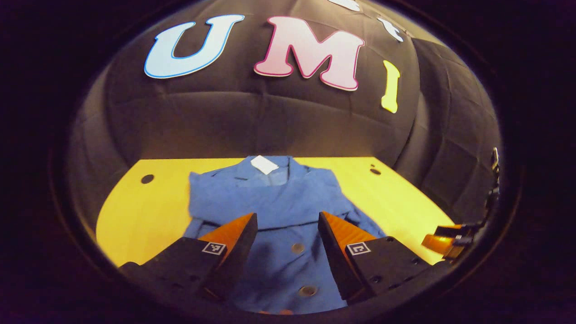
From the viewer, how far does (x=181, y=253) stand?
2.03 inches

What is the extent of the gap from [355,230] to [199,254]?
12.2cm

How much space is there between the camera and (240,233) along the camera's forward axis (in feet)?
0.340

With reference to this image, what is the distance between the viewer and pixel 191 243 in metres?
0.066

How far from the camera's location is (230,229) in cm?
10.7

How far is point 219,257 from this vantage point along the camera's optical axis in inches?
2.34

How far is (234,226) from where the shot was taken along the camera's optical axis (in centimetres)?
11.6

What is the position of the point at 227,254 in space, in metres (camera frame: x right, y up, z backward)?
(-0.038, -0.066, -0.068)

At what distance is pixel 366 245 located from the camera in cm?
7.0

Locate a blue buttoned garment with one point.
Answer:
(269, 198)

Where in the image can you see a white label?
(264, 165)

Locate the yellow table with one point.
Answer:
[141, 215]

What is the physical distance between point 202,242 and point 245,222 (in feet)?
0.192

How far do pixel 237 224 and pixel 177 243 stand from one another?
6.5 cm

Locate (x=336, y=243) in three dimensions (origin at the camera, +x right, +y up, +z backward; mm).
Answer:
(37, -70, -90)

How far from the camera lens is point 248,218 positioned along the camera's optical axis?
0.450 feet
